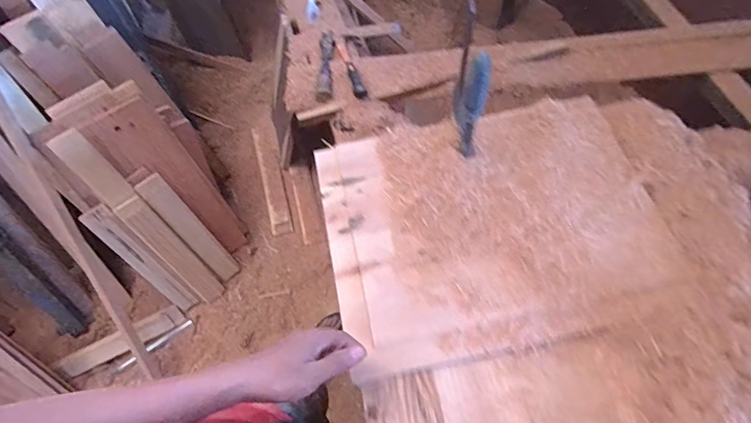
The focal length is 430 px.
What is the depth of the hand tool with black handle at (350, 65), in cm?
105.2
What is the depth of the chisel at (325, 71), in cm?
108.4
